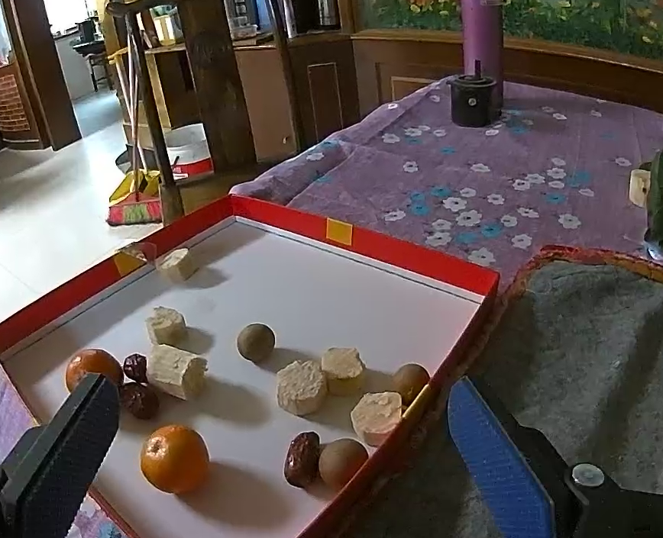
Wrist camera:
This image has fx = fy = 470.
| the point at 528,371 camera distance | 258mm |
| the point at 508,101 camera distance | 677mm |
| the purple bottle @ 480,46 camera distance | 609mm |
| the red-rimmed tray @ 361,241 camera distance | 365mm |
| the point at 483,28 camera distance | 591mm |
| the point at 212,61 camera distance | 1069mm |
